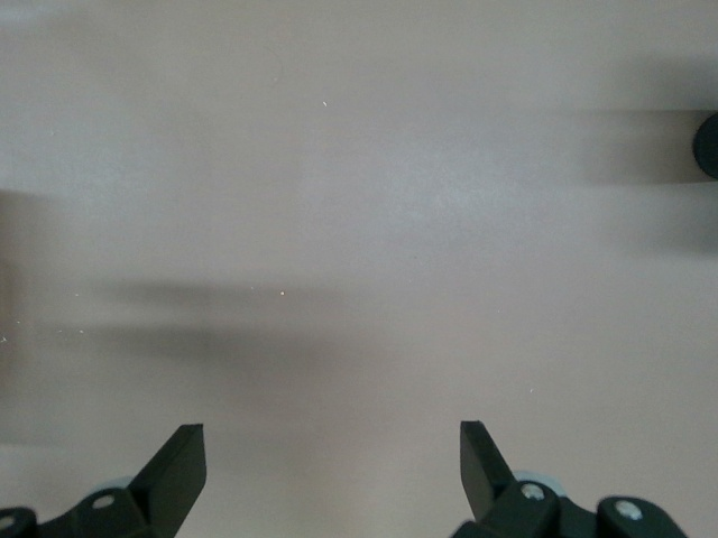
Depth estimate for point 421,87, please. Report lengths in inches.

23.5 inches.

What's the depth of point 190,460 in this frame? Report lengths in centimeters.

It's about 13.7 centimeters away.

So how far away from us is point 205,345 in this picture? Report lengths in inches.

25.4 inches or so.

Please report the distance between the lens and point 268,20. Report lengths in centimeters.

I'd estimate 59.5 centimeters.

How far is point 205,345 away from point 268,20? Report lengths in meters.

0.472 meters or so.

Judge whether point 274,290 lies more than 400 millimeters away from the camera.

yes

